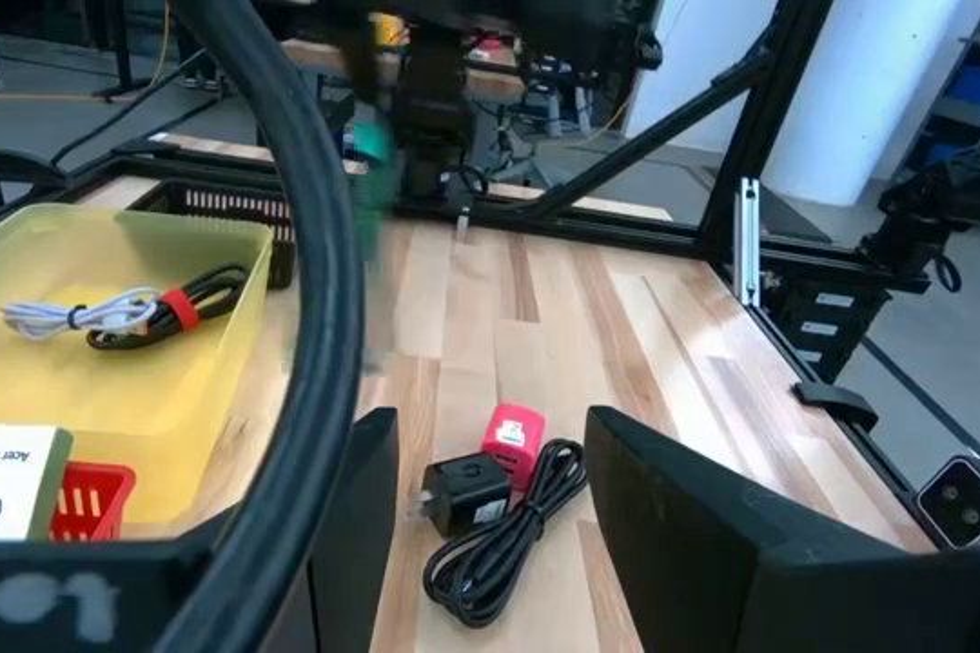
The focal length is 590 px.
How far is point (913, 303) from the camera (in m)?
3.094
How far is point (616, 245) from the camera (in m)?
0.737
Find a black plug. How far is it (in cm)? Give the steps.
Position in the image: (467, 481)
Opposite edges: (424, 508), (506, 475)
Size in the image = √((506 - 424)² + (508 - 475)²) = 88 px
Real size ≈ 4.8 cm
Depth = focal length × real size / size in the image = 590 × 4.8 / 88 = 32.2 cm
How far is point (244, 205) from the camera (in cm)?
58.0
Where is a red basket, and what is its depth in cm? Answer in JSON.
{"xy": [97, 483], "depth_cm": 24.9}
